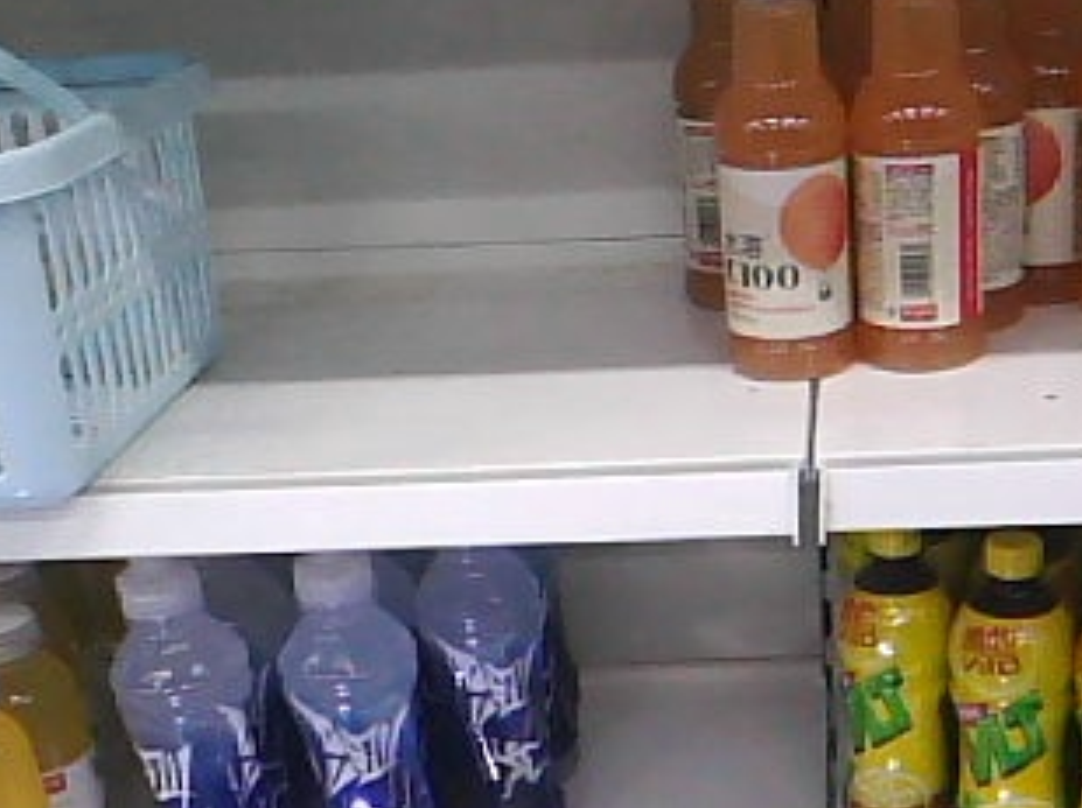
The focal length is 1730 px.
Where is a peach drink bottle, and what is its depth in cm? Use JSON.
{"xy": [782, 124], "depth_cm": 79.8}
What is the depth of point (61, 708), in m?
0.933
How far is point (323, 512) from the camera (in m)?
0.771
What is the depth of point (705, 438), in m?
0.788
